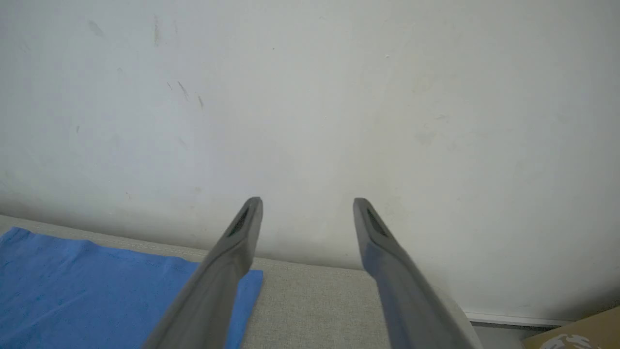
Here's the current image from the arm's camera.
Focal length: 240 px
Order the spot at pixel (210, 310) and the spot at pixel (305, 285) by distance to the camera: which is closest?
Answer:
The spot at pixel (210, 310), it seems.
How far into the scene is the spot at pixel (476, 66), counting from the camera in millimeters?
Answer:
Roughly 205 millimetres.
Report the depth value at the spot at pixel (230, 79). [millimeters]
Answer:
237 millimetres.
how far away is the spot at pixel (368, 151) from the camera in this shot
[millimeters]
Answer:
Roughly 280 millimetres.
